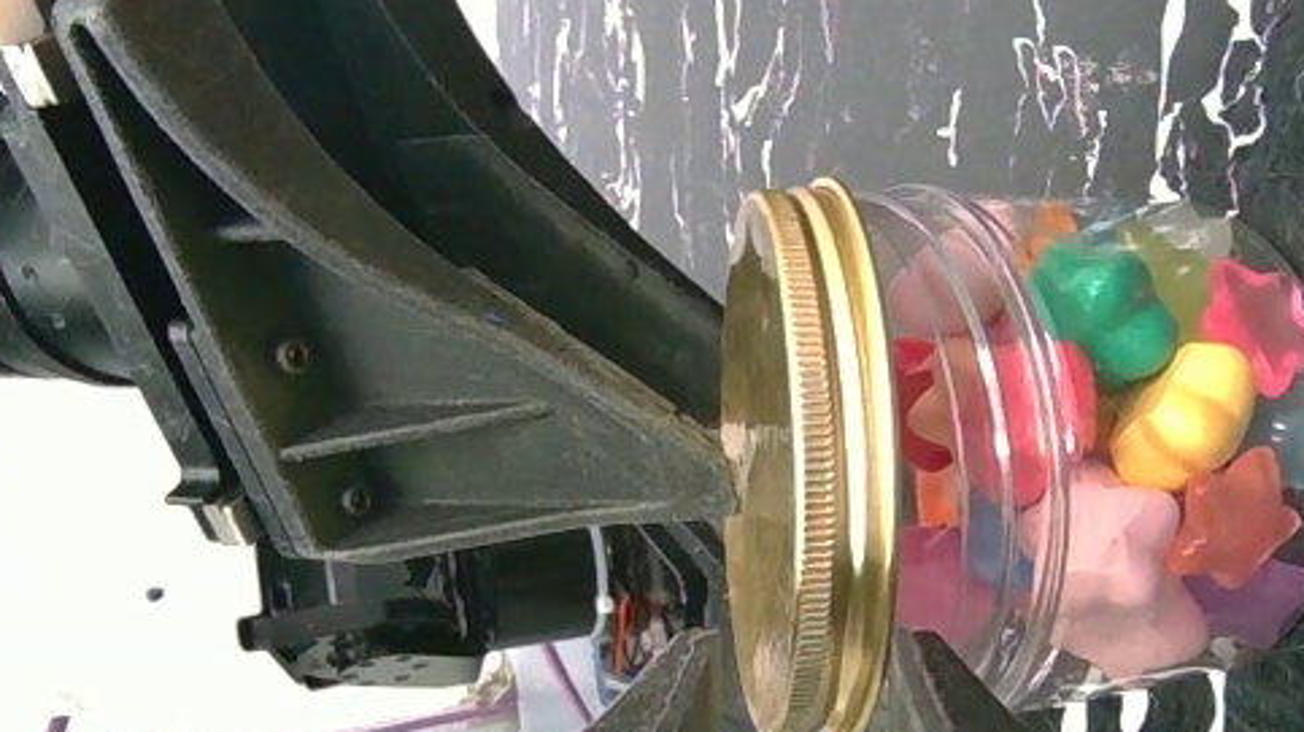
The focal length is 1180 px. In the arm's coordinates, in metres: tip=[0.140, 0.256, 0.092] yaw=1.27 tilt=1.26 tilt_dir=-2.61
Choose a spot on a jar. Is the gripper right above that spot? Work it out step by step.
Jar: pixel (1035, 422)
Where the gripper would land: (805, 653)
Error right in the picture: about 0.010 m
Error up in the picture: about 0.029 m
Picture right, in the arm's axes = (cos(yaw), sin(yaw)) = (cos(1.27), sin(1.27)) = (0.296, 0.955)
Picture up, in the arm's axes = (-sin(yaw), cos(yaw)) = (-0.955, 0.296)
Move = error right * picture right + error up * picture up = 0.010 * (0.296, 0.955) + 0.029 * (-0.955, 0.296) = (-0.025, 0.018) m
Target = tip + move = (0.140, 0.256) + (-0.025, 0.018) = (0.115, 0.274) m
Length of the move = sqrt((-0.025)^2 + 0.018^2) = 0.031 m
Lined up (within 0.02 m)? 0.031 >= 0.02, so no
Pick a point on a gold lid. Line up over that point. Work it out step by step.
Gold lid: pixel (805, 336)
Where the gripper would land: (805, 653)
Error right in the picture: about 0.004 m
Error up in the picture: about 0.040 m
Picture right, in the arm's axes = (cos(yaw), sin(yaw)) = (cos(1.27), sin(1.27)) = (0.296, 0.955)
Picture up, in the arm's axes = (-sin(yaw), cos(yaw)) = (-0.955, 0.296)
Move = error right * picture right + error up * picture up = 0.004 * (0.296, 0.955) + 0.040 * (-0.955, 0.296) = (-0.037, 0.016) m
Target = tip + move = (0.140, 0.256) + (-0.037, 0.016) = (0.103, 0.272) m
Length of the move = sqrt((-0.037)^2 + 0.016^2) = 0.040 m
Lined up already (within 0.02 m)? 0.040 >= 0.02, so no
